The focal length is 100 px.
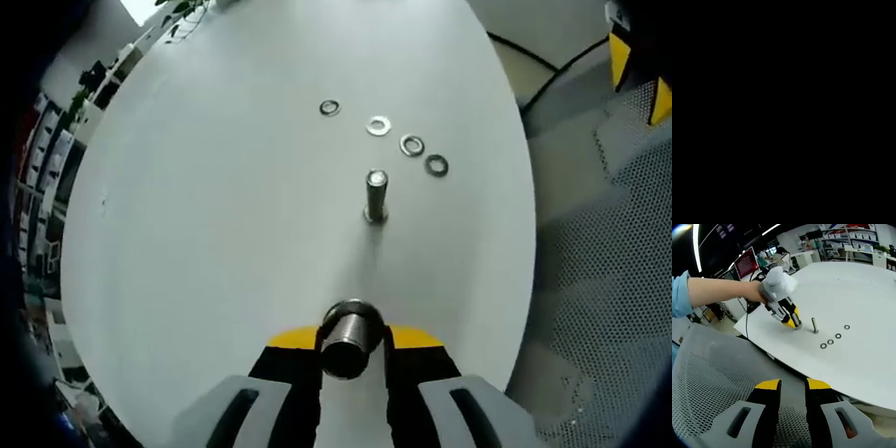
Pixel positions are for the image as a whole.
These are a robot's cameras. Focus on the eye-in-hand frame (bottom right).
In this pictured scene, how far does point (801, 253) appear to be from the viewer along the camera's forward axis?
2508 millimetres

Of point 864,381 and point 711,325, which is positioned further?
point 711,325

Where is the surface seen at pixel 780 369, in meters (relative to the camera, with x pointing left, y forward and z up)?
(0.011, 0.298, -0.105)

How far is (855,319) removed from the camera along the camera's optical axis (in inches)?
10.71

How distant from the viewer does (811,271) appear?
28.55 inches

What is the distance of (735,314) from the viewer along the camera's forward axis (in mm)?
2289

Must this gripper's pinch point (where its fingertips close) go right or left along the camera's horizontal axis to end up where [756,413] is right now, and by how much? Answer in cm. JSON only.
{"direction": "left", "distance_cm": 3.7}

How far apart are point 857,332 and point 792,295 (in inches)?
16.15

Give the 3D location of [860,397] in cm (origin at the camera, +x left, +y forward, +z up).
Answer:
(-17.2, 13.9, -14.1)

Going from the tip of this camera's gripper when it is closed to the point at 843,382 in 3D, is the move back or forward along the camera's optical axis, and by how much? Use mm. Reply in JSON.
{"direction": "forward", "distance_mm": 56}

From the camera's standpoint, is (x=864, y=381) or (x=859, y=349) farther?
(x=859, y=349)

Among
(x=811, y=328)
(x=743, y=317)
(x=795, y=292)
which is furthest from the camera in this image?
(x=743, y=317)

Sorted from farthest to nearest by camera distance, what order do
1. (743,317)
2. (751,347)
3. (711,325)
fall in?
(711,325) > (743,317) > (751,347)

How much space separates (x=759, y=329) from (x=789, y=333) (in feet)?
0.530

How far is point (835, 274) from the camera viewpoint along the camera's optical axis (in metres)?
0.542

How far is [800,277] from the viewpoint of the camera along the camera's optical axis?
2.319 ft

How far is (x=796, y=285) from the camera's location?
2.012 ft

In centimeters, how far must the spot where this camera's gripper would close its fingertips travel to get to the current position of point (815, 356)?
15.1

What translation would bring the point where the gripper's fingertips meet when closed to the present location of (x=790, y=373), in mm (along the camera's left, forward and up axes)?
(-3, 152, -57)

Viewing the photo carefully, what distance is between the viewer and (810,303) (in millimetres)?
420

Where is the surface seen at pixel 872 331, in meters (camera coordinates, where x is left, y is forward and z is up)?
(-0.277, 0.217, 0.015)

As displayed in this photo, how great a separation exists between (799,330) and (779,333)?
0.079 metres

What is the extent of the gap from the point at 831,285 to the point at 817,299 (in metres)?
0.169

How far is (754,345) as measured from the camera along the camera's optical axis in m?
0.412

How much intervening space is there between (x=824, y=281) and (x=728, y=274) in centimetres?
447.4

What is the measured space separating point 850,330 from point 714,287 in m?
0.414
